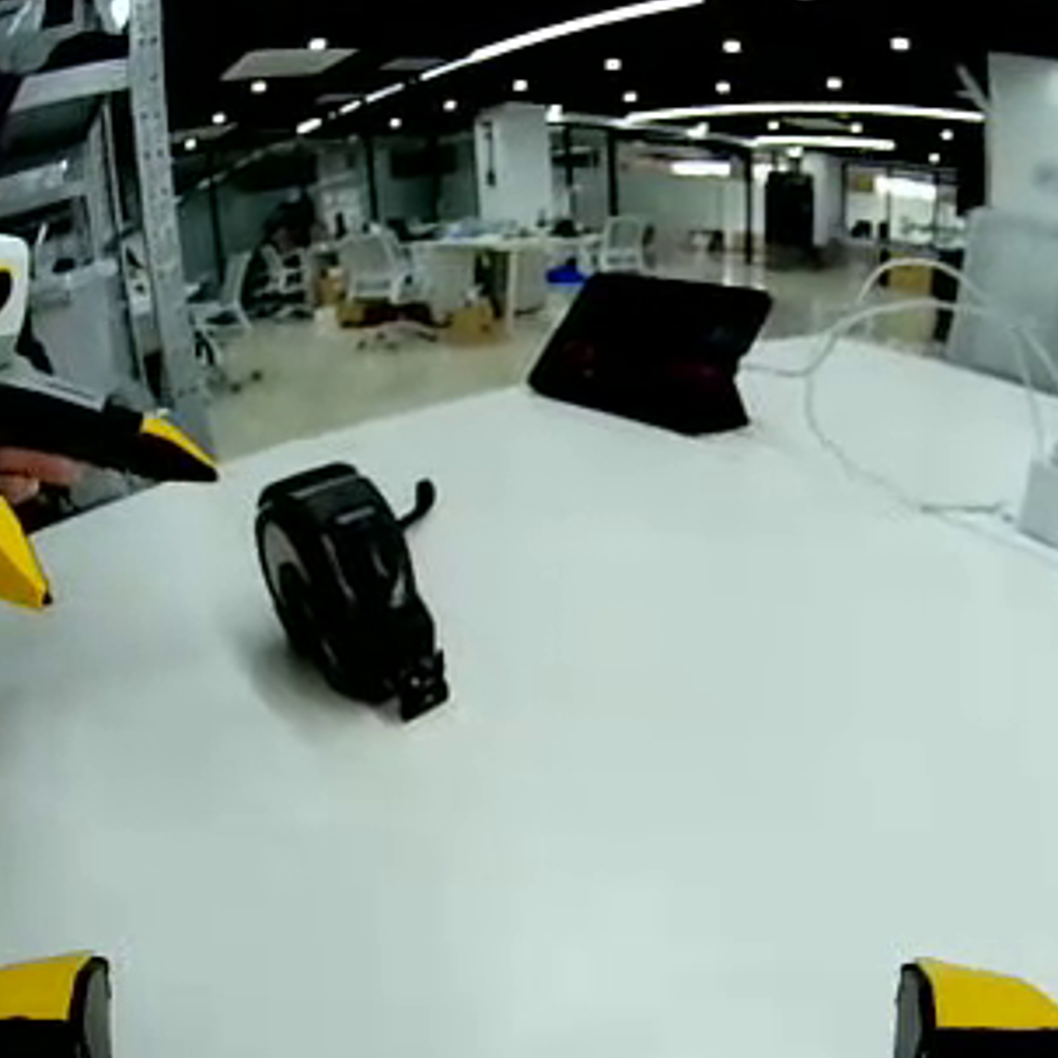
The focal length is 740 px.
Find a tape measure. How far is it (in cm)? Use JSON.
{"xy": [354, 588], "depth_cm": 28.2}
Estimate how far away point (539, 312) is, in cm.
459.7
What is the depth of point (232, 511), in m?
0.490
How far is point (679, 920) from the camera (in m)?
0.198
